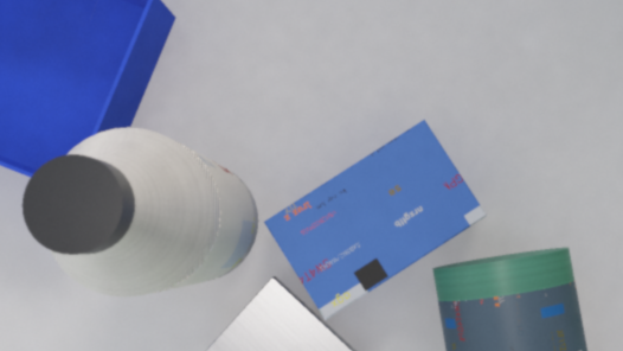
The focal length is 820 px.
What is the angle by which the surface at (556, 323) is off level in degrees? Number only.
28

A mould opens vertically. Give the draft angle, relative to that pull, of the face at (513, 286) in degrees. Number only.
88

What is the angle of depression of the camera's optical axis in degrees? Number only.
84

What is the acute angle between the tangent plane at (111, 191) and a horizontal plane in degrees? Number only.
0

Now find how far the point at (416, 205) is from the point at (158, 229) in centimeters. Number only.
14.5

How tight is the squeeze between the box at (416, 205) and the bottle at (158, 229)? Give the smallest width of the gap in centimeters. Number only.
0.7

